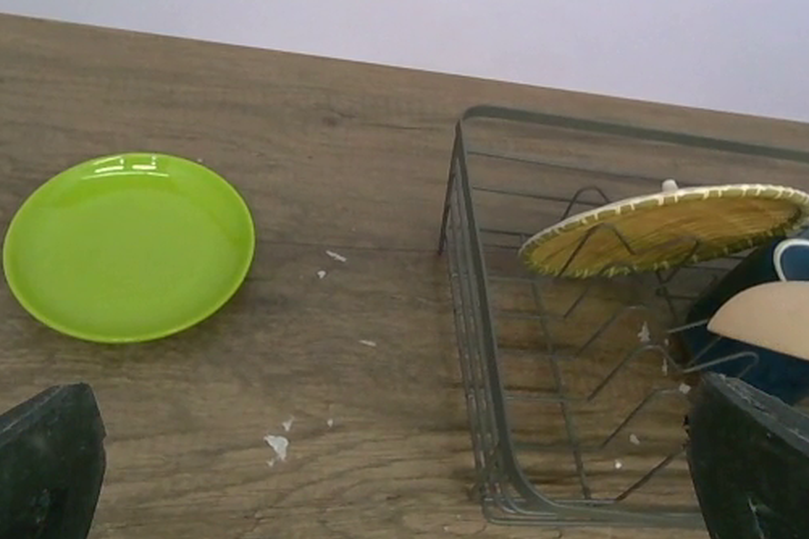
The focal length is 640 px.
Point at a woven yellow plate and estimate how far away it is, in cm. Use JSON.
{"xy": [669, 228], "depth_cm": 39.3}
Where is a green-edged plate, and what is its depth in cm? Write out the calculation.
Position in the image: (131, 247)
Edge pixels: (4, 247), (252, 247)
Apparent size = 252 - 4 = 248 px
Real size ~ 14.9 cm
Depth = focal length * real size / apparent size = 640 * 14.9 / 248 = 38.5 cm
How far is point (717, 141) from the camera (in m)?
0.450
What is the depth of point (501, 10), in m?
0.585
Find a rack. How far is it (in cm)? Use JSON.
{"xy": [580, 376], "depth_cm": 42.8}
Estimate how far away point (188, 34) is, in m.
0.583
